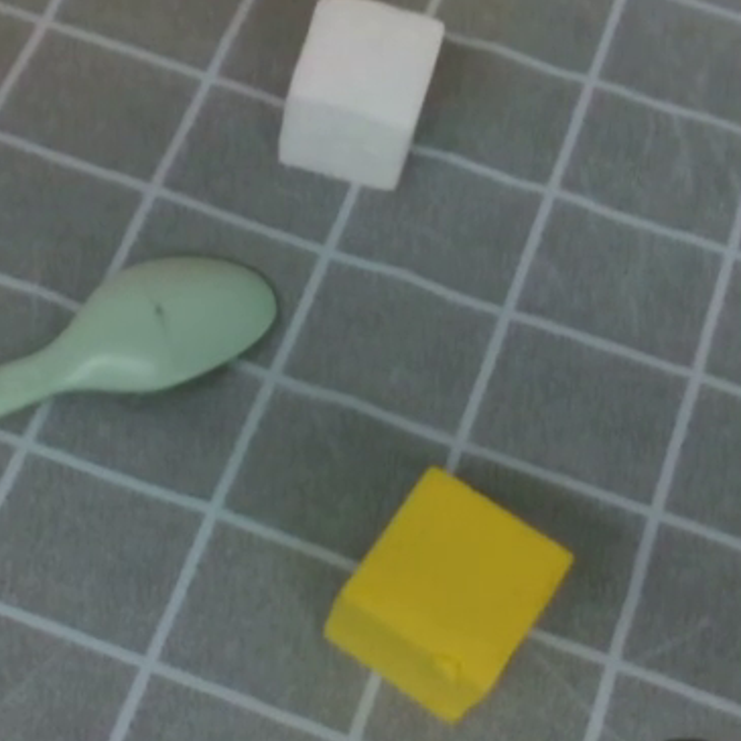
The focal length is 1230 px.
What is the Euclidean distance between the yellow cube at (457, 579) and the green spoon at (167, 319)?
[A] 4.6 centimetres
[B] 9.6 centimetres
Answer:
B
the yellow cube how wide
[A] 0.9 centimetres
[B] 0.5 centimetres
[C] 1.8 centimetres
[D] 3.4 centimetres
Answer:
D
